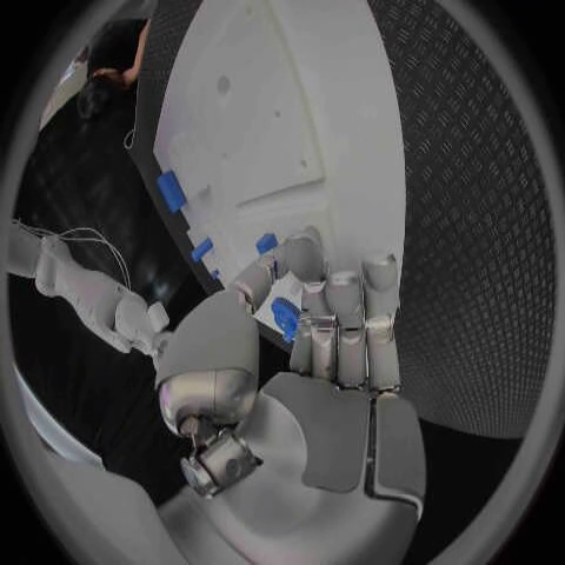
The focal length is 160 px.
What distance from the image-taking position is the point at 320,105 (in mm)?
70

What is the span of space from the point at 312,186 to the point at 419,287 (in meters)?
0.103

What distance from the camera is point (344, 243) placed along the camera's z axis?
0.117 metres

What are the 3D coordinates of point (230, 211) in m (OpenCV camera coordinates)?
(-0.067, -0.069, 0.181)

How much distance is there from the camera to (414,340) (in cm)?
12.3

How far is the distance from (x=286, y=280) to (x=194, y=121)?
0.599 feet

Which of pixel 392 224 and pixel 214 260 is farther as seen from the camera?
pixel 214 260

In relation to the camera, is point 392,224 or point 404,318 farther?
point 404,318

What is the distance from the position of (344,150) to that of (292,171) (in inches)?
1.42

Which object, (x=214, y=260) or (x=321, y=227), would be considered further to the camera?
(x=214, y=260)

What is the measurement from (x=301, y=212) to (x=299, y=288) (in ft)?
0.281

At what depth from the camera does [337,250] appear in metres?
0.124

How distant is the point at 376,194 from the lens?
0.274ft

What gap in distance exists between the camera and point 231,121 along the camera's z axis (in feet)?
0.327

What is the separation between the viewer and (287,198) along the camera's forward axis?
0.124 m

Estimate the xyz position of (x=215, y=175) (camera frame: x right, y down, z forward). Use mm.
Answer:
(-78, -97, 156)

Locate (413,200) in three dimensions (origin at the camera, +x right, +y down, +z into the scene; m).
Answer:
(0.077, -0.039, 0.072)

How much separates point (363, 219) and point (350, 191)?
18 mm

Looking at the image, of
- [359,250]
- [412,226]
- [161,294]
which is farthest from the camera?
[161,294]

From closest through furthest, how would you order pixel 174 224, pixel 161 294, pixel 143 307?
pixel 143 307 → pixel 174 224 → pixel 161 294

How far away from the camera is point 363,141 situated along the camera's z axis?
0.070 m

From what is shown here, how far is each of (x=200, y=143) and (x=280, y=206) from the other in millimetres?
111

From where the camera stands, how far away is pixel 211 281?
1.588 feet
